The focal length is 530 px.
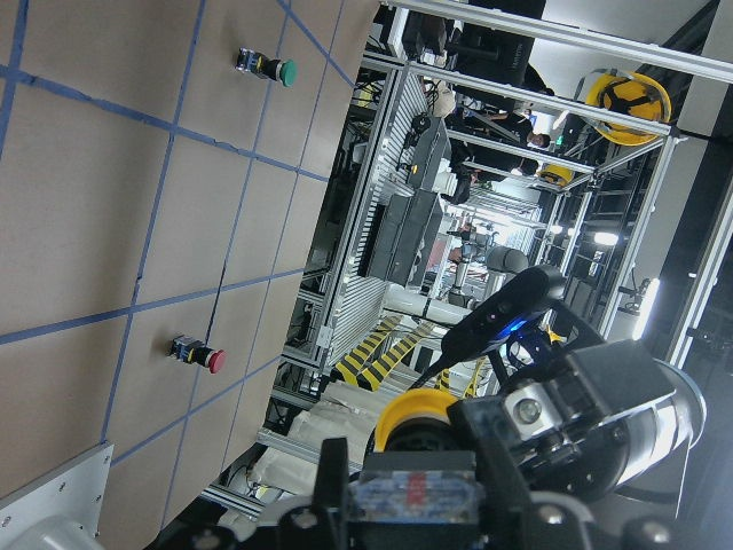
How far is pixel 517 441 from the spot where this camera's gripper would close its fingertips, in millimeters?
53

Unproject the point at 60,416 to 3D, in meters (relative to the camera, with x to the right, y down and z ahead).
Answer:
(-0.367, 0.168, 0.622)

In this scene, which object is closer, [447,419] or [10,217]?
[447,419]

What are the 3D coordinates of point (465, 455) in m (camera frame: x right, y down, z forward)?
(0.027, 0.052, 0.151)

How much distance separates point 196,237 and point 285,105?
31.7 cm

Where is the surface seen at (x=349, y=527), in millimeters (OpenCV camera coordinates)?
(-5, 62, 129)

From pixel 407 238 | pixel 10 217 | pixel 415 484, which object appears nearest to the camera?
pixel 415 484

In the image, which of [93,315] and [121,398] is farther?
[121,398]

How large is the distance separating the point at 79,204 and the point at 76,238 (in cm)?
3.7

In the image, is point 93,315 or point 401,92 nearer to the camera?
point 93,315

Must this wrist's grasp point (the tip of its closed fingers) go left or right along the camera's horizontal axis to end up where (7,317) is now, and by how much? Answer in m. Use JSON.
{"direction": "left", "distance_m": 0.359}

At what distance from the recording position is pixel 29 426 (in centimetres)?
57.6

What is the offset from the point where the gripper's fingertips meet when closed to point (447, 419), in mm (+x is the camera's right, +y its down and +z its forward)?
(15, -7, 27)

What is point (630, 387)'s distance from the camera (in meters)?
0.208

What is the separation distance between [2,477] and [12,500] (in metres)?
0.033

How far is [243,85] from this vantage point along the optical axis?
79.5 cm

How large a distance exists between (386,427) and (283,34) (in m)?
0.823

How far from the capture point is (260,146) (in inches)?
35.95

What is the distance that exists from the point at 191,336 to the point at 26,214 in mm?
428

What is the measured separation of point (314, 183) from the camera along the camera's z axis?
1.244 metres

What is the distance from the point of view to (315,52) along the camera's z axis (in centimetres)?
101.8

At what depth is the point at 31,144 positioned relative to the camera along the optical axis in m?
0.470

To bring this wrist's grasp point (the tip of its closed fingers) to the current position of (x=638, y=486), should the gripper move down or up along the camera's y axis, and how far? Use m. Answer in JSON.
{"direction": "down", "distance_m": 0.083}

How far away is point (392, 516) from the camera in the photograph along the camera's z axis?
0.129 m

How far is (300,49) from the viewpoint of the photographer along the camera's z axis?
3.122 feet

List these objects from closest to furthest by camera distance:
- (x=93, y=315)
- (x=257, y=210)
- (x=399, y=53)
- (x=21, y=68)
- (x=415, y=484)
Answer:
(x=415, y=484)
(x=21, y=68)
(x=93, y=315)
(x=257, y=210)
(x=399, y=53)

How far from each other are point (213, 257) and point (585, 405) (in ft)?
2.501
